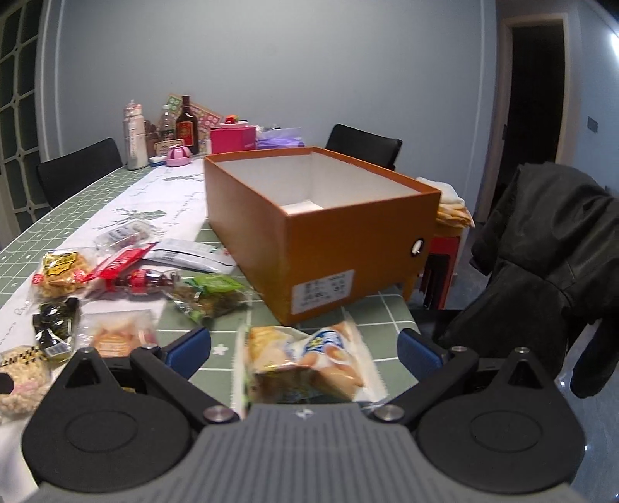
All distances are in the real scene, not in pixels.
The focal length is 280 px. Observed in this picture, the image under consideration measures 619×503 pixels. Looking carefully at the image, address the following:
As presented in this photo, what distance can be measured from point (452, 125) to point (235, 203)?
4.144 feet

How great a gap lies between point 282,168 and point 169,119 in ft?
2.727

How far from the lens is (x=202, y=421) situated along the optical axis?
0.176 ft

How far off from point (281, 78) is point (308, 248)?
3.438 feet

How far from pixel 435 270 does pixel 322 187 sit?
0.758 m

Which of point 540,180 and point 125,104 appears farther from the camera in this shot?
point 125,104

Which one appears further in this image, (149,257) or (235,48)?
(235,48)

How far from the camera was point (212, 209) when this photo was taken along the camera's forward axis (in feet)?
1.421

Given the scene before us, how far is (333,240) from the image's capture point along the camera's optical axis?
0.258m

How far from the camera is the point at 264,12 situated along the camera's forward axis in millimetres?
841

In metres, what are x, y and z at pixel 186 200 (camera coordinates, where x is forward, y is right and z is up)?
(0.597, -0.265, 0.133)

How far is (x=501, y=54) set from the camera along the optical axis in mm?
1718

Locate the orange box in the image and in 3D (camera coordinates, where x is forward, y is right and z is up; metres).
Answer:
(320, 247), at (0.253, 0.013, 0.011)

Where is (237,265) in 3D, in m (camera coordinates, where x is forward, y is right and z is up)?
(0.377, -0.090, -0.007)

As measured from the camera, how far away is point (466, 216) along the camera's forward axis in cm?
94.7

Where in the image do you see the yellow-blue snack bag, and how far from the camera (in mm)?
(305, 364), 176 mm

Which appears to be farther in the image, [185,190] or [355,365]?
[185,190]

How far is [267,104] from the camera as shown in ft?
3.458

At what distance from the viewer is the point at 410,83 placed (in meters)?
1.040
